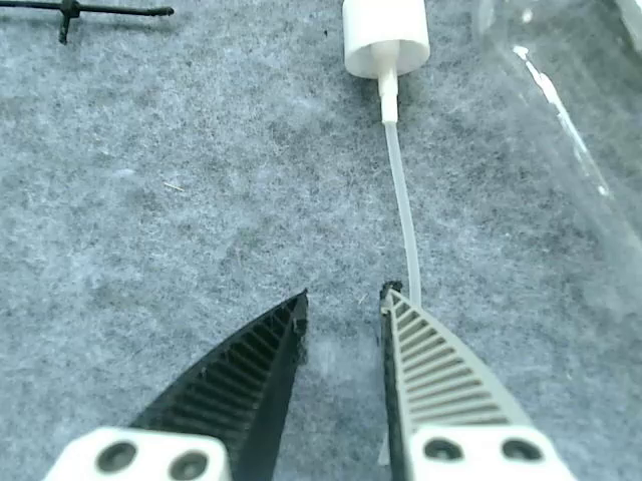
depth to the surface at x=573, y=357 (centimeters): 12
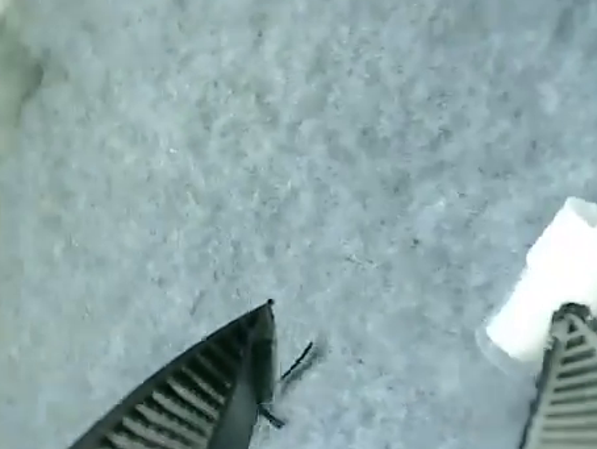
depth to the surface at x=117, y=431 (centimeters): 9
